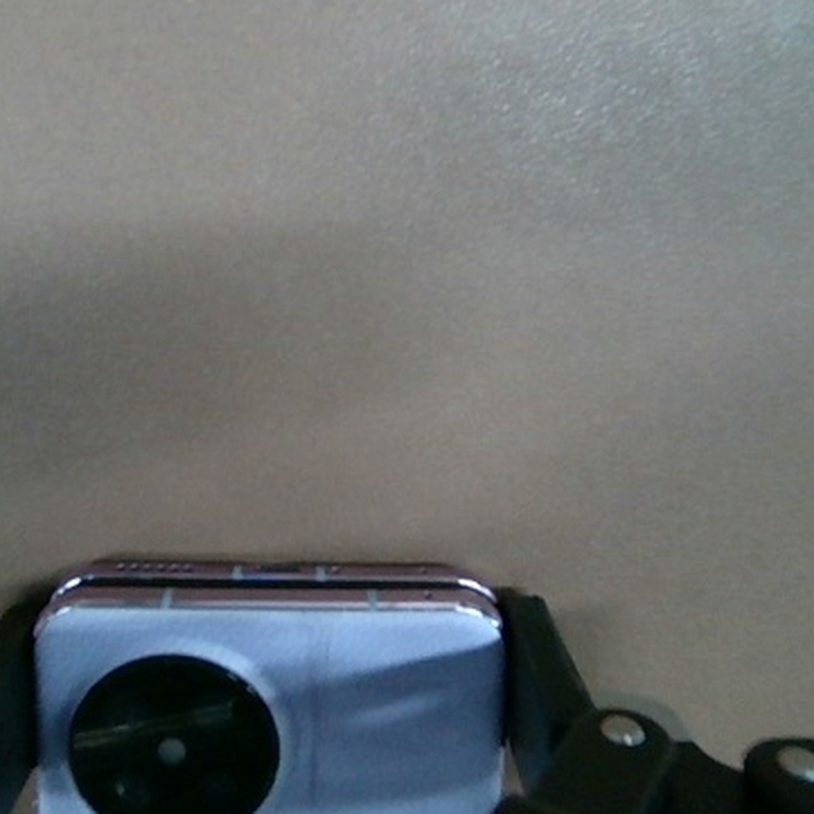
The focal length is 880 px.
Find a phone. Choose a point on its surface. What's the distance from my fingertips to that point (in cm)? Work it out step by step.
Where the fingertips would meet: pixel (277, 625), depth ~ 16.4 cm
Phone: pixel (235, 704), depth ~ 12.7 cm
Forward = object depth - fingertip depth = 12.7 - 16.4 = -3.7 cm
Right of the fingertips ~ -0.4 cm
Down from the fingertips ~ -0.2 cm
Straight-line distance = sqrt(forward**2 + right**2 + down**2) = sqrt((-3.7)**2 + (-0.4)**2 + (-0.2)**2) = 3.7 cm
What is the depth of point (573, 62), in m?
0.135
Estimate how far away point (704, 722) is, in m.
0.149
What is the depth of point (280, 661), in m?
0.129
